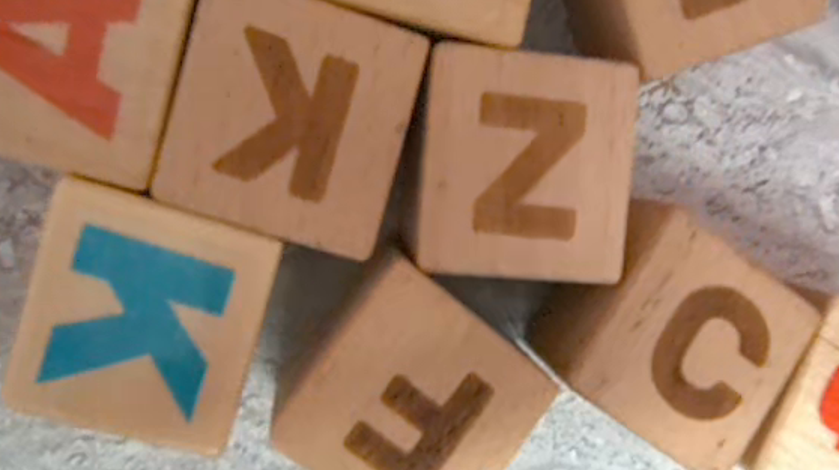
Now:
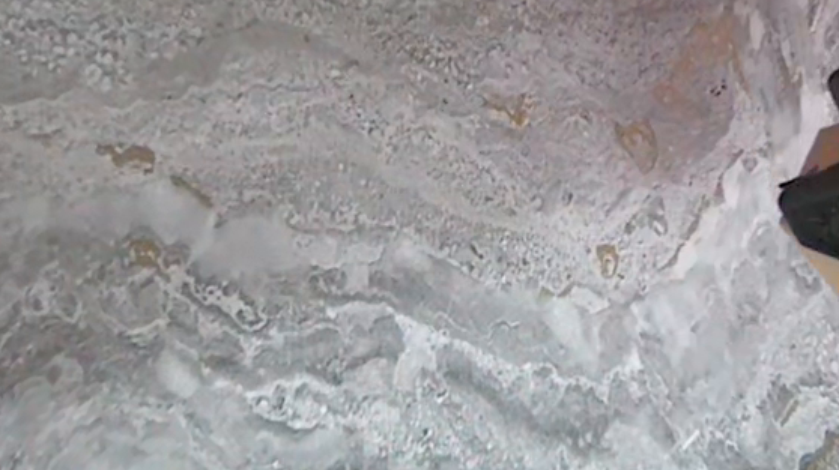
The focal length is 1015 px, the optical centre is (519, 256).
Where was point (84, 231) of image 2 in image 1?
out of view
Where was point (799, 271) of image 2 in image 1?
out of view
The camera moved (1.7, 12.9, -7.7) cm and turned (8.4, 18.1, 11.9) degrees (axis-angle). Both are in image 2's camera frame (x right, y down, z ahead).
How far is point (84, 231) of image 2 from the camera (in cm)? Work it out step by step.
Match in image 1: out of view, so can't triangulate
Estimated depth ≈ 21.4 cm
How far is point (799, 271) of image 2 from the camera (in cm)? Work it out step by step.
Match in image 1: out of view, so can't triangulate
Estimated depth ≈ 31.7 cm
